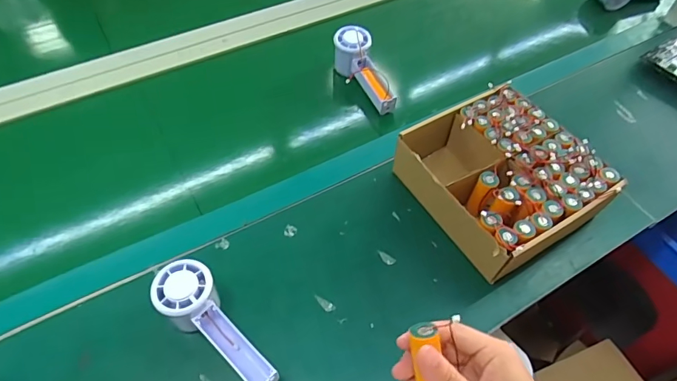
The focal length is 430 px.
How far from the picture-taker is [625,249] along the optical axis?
95.1cm

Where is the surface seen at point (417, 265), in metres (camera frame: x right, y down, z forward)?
(0.092, 0.087, 0.507)

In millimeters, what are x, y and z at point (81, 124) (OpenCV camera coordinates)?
(-509, -130, 861)

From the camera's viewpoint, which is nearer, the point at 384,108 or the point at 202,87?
the point at 384,108

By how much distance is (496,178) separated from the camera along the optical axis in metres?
0.488

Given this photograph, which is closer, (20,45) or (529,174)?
(529,174)

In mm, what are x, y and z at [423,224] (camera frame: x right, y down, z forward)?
(106, 43, 541)

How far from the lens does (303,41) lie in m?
0.728

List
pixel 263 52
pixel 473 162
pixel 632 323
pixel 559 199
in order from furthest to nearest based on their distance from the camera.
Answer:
pixel 632 323
pixel 263 52
pixel 473 162
pixel 559 199

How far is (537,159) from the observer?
508mm

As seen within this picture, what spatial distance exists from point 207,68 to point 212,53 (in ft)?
0.090

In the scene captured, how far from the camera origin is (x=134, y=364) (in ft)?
1.443

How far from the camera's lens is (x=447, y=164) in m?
0.622

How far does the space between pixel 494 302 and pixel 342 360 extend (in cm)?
18.1

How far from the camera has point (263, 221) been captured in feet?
1.769

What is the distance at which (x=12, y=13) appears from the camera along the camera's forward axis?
0.980 meters

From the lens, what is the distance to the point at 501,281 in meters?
0.495

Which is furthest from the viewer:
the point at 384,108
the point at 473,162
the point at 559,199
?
the point at 384,108

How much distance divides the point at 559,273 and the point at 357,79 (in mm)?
394

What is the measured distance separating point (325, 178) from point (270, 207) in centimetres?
8.7

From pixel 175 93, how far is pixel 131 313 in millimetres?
439

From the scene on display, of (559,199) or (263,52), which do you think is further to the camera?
(263,52)

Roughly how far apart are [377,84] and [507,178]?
0.856 ft
